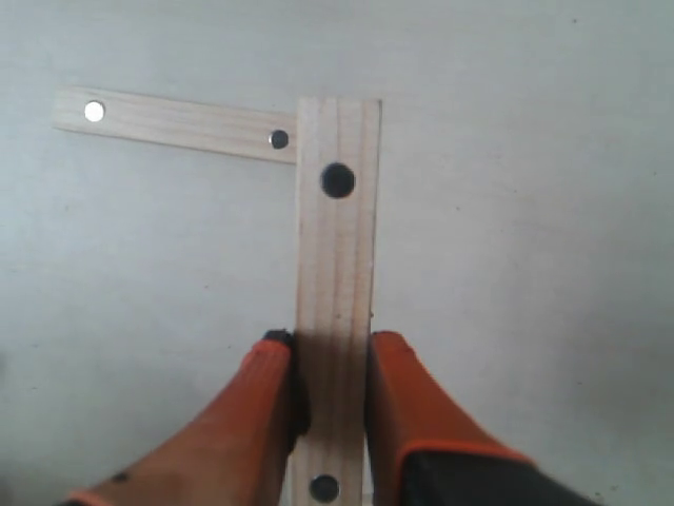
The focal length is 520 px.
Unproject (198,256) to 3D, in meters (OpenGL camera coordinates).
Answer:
(-0.055, -0.010, -0.210)

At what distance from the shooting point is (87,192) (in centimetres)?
21.3

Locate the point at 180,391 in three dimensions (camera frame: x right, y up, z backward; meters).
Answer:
(-0.064, -0.066, -0.214)

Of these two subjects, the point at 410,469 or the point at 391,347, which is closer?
the point at 410,469

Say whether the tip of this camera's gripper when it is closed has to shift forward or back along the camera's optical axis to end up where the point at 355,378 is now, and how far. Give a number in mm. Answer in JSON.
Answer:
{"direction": "back", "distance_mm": 24}

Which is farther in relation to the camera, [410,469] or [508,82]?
[508,82]

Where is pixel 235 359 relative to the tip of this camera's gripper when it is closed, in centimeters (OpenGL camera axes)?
(-4.0, -2.0, -9.1)

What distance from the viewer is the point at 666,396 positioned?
0.191 meters

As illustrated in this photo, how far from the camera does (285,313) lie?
20.7 centimetres

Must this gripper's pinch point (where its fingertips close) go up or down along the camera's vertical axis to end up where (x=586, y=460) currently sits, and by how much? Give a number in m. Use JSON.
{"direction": "down", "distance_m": 0.054}

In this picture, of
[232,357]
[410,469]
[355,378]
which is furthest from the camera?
[232,357]

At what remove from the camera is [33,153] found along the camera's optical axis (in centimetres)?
21.5

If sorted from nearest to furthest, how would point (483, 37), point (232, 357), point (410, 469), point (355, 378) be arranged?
point (410, 469), point (355, 378), point (483, 37), point (232, 357)

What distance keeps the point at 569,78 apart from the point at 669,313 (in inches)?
3.62

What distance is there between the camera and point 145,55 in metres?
0.207

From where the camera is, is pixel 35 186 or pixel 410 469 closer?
pixel 410 469

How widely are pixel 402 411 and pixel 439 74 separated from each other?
0.147 m

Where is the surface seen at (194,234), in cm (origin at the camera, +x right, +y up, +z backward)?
(-5.7, -0.1, -20.9)

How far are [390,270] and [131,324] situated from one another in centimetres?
10.9

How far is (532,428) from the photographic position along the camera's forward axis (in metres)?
0.198

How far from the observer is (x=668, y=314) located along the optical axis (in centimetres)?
18.9

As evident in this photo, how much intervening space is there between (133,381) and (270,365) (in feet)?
0.482

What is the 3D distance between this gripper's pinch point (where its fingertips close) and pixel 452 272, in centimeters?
9.1

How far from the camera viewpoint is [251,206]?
0.206 meters

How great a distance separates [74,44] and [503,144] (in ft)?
0.568

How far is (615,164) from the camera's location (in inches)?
7.40

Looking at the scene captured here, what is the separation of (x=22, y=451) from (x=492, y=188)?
225mm
